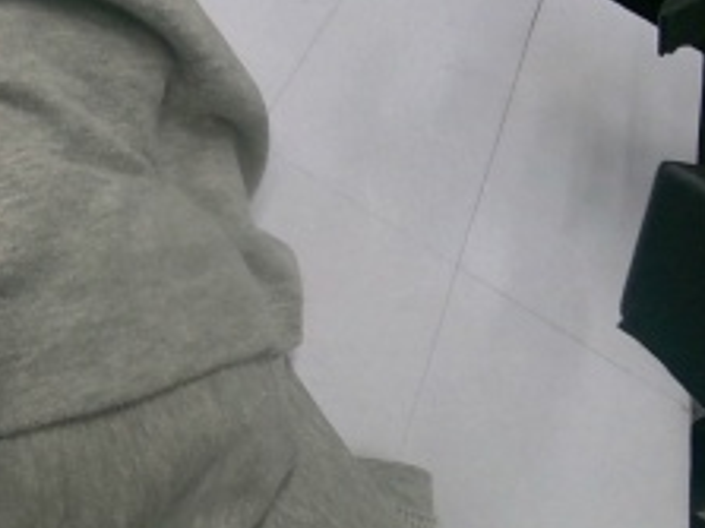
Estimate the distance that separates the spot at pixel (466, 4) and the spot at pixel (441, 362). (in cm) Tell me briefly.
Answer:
Close to 21.0 centimetres.
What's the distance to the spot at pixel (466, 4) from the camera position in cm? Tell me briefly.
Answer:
Depth: 36.7 centimetres.
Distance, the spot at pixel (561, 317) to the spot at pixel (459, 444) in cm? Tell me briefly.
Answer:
Just about 7.8 centimetres.
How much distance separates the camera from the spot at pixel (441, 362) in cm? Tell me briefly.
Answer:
The camera is 24.5 centimetres from the spot at pixel (441, 362).
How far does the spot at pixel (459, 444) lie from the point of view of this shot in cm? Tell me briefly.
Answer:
Roughly 23.2 centimetres.
